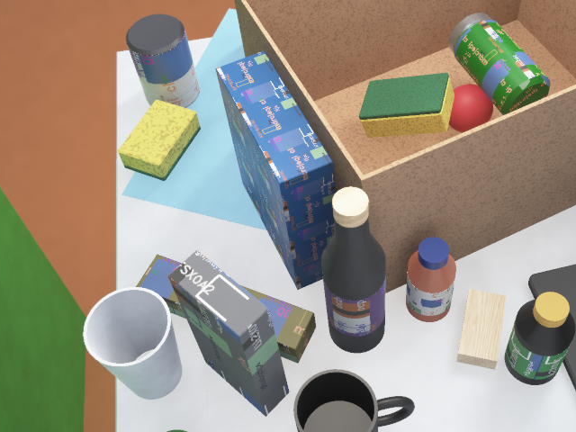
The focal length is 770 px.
Prompt: If I drew a straight line from the cup at pixel x=132, y=337 to the mug at pixel x=345, y=404, how long would it be (centimetres)?
Response: about 22.9 centimetres

Prompt: Please tell me whether the mug at pixel x=345, y=404 or the can at pixel x=163, y=59 is farther from the camera.
Response: the can

Prompt: What distance is the bottle at pixel x=354, y=275 from the camera at (centimetres)?
Response: about 69.2 centimetres

